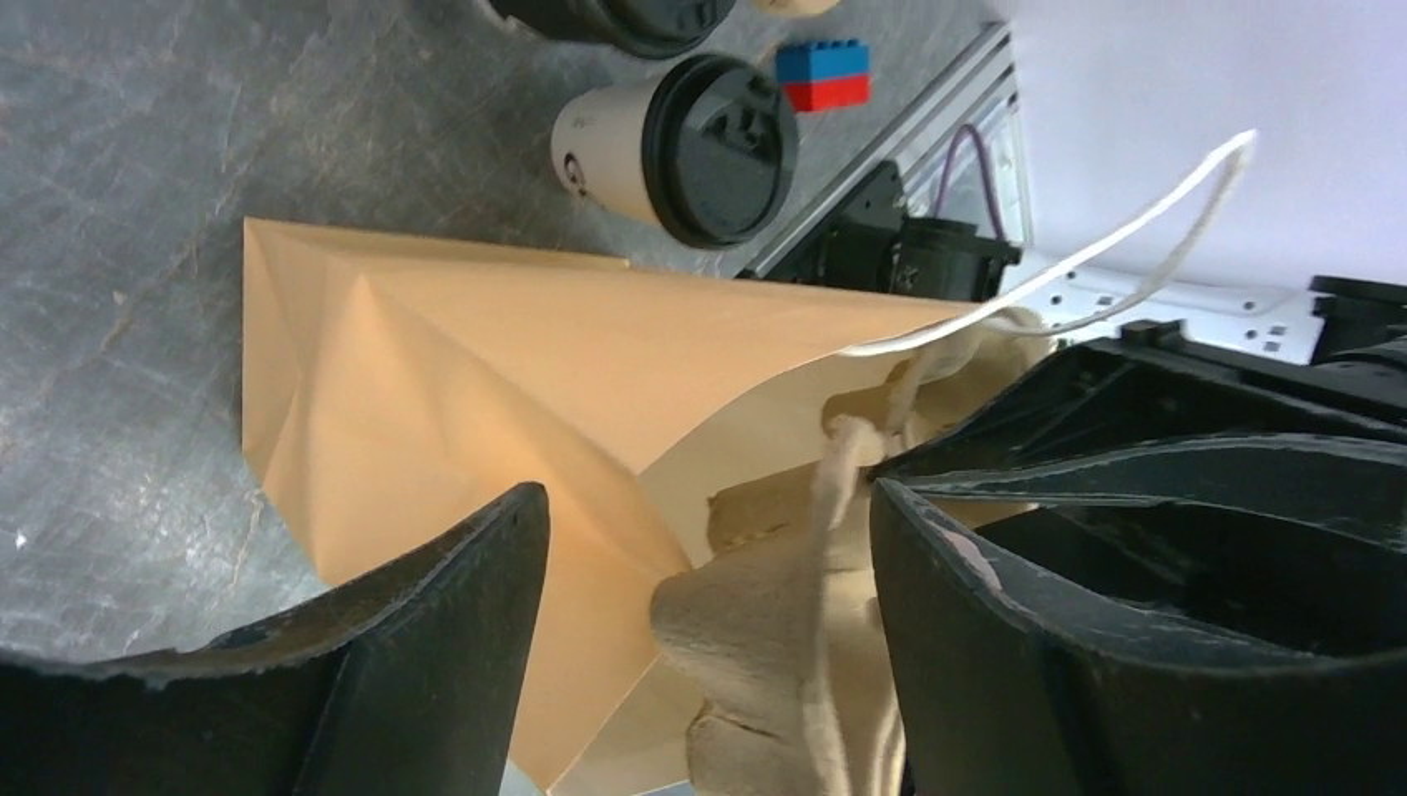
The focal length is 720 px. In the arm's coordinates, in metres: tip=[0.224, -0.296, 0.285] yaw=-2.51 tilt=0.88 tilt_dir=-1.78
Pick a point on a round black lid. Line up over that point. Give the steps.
Round black lid: pixel (720, 136)
Spot straight below the gripper: (323, 301)
Offset right in the picture ≈ 0.148 m
Offset up in the picture ≈ 0.072 m
Picture right, in the arm's axes = (cos(yaw), sin(yaw)) = (cos(-2.51), sin(-2.51)) = (-0.807, -0.590)
Picture up, in the arm's axes = (-sin(yaw), cos(yaw)) = (0.590, -0.807)
Move = offset right * picture right + offset up * picture up = 0.148 * (-0.807, -0.590) + 0.072 * (0.590, -0.807) = (-0.077, -0.145) m
New position = tip + move = (0.224, -0.296) + (-0.077, -0.145) = (0.147, -0.441) m
Distance to move = sqrt((-0.077)^2 + (-0.145)^2) = 0.164 m
Lined up before moving (within 0.02 m)? 0.164 >= 0.02, so no
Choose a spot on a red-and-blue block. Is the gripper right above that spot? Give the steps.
Red-and-blue block: pixel (823, 67)
Spot straight below the gripper: (323, 301)
Offset right in the picture ≈ 0.321 m
Offset up in the picture ≈ 0.119 m
Picture right, in the arm's axes = (cos(yaw), sin(yaw)) = (cos(-2.51), sin(-2.51)) = (-0.807, -0.590)
Picture up, in the arm's axes = (-sin(yaw), cos(yaw)) = (0.590, -0.807)
Move = offset right * picture right + offset up * picture up = 0.321 * (-0.807, -0.590) + 0.119 * (0.590, -0.807) = (-0.189, -0.285) m
New position = tip + move = (0.224, -0.296) + (-0.189, -0.285) = (0.035, -0.581) m
Distance to move = sqrt((-0.189)^2 + (-0.285)^2) = 0.342 m
Lined up (within 0.02 m)? 0.342 >= 0.02, so no
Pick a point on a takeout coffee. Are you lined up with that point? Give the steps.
Takeout coffee: pixel (676, 141)
Spot straight below the gripper: (323, 301)
Offset right in the picture ≈ 0.121 m
Offset up in the picture ≈ 0.070 m
Picture right, in the arm's axes = (cos(yaw), sin(yaw)) = (cos(-2.51), sin(-2.51)) = (-0.807, -0.590)
Picture up, in the arm's axes = (-sin(yaw), cos(yaw)) = (0.590, -0.807)
Move = offset right * picture right + offset up * picture up = 0.121 * (-0.807, -0.590) + 0.070 * (0.590, -0.807) = (-0.056, -0.128) m
New position = tip + move = (0.224, -0.296) + (-0.056, -0.128) = (0.168, -0.424) m
Distance to move = sqrt((-0.056)^2 + (-0.128)^2) = 0.140 m
Lined up (within 0.02 m)? 0.140 >= 0.02, so no
